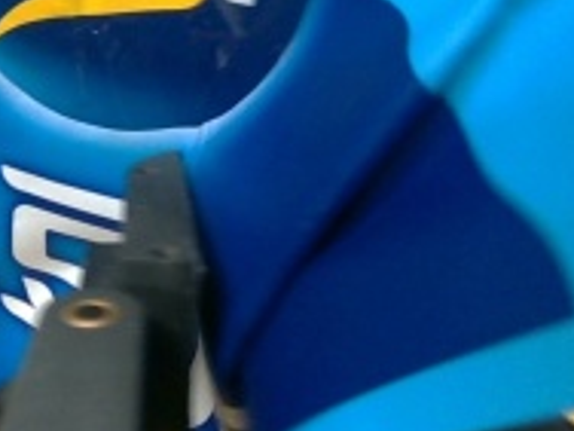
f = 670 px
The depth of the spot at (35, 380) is 5.9 cm.
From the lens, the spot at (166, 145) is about 9.6 cm away.
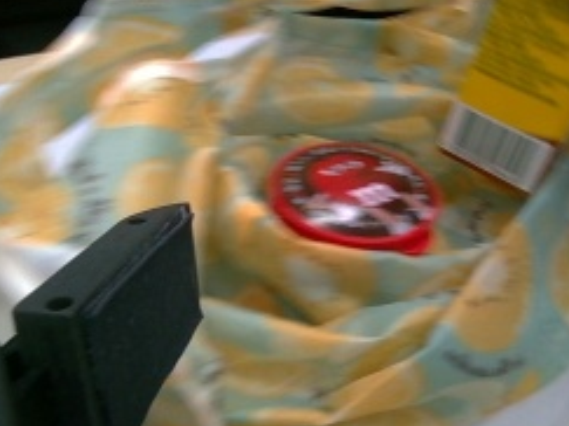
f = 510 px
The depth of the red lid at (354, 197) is 18.0 cm.
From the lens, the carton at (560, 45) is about 16.1 cm away.
